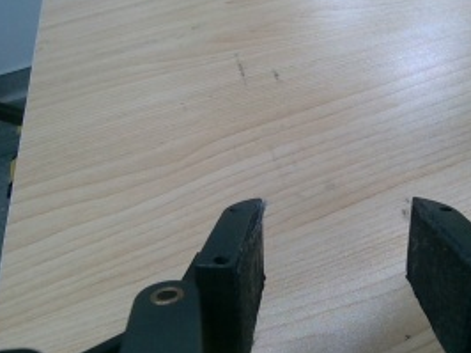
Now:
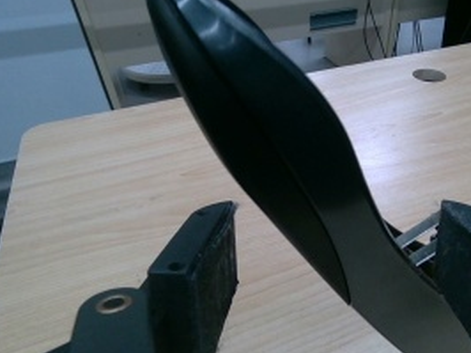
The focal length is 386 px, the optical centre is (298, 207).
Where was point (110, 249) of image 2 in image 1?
[149, 79]
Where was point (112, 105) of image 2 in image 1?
out of view
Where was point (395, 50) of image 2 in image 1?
out of view
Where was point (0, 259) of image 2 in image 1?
[32, 94]
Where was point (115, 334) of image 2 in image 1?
on the gripper
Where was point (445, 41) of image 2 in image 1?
out of view
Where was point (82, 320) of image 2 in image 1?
on the gripper
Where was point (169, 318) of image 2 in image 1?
on the gripper
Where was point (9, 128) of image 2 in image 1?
hidden
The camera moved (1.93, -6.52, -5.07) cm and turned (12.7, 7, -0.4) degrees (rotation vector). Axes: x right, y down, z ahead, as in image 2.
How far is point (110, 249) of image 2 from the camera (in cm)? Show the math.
In image 1: (149, 79)
Lens distortion: small
With the camera's turn undone = (149, 79) rotated by (-12.7, -7, 0.4) degrees = (101, 163)
Shift in y = 163 - 249 = -86 px
Pixels from centre = 163 - 207 = -44 px
Depth = (focal length * move down - pixels from centre * move ahead) / shift = (386 * (-6.52) - (-44) * (-5.07)) / (-86) = (-2516.72 - 223.08) / (-86) = -2739.8 / (-86) = 31.9 cm
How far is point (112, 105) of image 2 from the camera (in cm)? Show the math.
In image 1: out of view, so can't triangulate
Estimated depth ~ 137.8 cm
